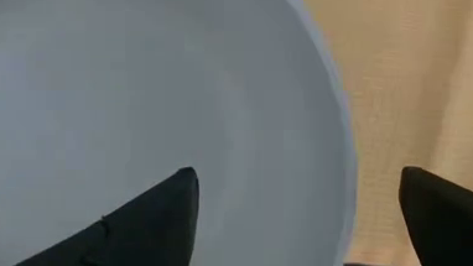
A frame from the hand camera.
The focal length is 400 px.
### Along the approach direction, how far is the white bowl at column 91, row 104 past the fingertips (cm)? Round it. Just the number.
6

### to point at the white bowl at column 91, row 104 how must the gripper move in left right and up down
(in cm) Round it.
left: 8, then up: 1

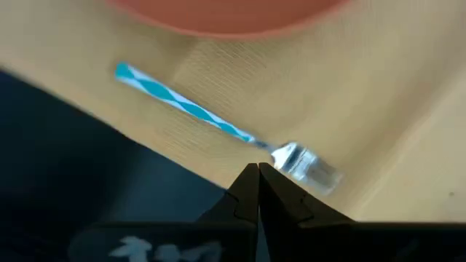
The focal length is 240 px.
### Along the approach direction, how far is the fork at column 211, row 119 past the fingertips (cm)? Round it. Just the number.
6

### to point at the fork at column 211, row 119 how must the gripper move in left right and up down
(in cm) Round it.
left: 3, then up: 1

